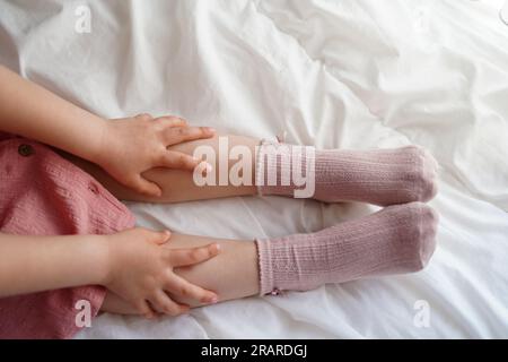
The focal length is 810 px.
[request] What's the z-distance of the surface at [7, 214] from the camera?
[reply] Maybe 78.3 centimeters.
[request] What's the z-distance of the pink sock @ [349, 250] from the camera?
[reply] Maybe 82.3 centimeters.
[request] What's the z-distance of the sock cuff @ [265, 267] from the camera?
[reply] Maybe 81.1 centimeters.
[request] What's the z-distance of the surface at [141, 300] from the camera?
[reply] Maybe 79.4 centimeters.
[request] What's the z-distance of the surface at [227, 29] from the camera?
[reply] Maybe 91.1 centimeters.
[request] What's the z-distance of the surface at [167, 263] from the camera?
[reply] Maybe 79.5 centimeters.
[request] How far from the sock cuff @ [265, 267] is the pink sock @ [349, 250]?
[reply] They're about 8.7 centimeters apart.
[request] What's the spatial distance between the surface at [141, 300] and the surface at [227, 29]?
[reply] 31.8 centimeters
